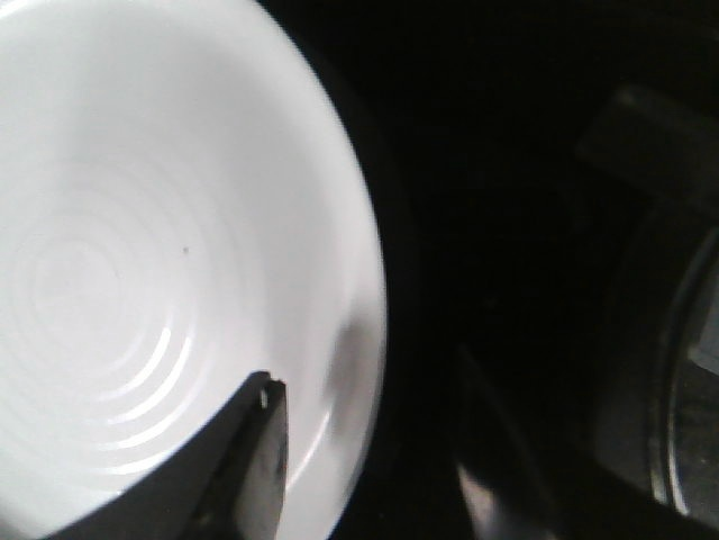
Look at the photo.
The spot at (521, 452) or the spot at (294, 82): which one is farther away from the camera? Of the two, the spot at (521, 452) and the spot at (294, 82), the farther is the spot at (294, 82).
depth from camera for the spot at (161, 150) The z-distance from the camera to the spot at (161, 150) is 147 mm.
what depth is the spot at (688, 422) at Along the camera's viewing axis, the spot at (688, 422) is 114 mm out.
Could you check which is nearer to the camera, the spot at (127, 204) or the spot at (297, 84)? In the depth comparison of the spot at (127, 204) and the spot at (297, 84), the closer one is the spot at (297, 84).
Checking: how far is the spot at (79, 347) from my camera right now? The spot at (79, 347) sits 159 mm from the camera.
